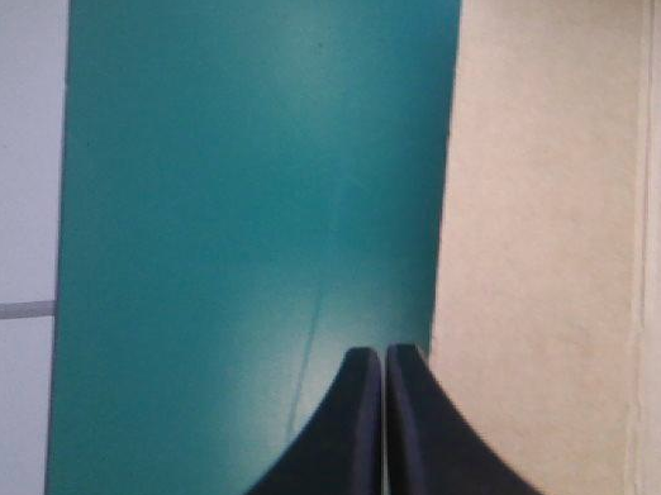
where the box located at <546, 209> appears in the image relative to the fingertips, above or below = above
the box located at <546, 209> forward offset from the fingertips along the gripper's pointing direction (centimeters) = 16
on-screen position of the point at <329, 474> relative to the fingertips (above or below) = below
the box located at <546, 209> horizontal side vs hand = right
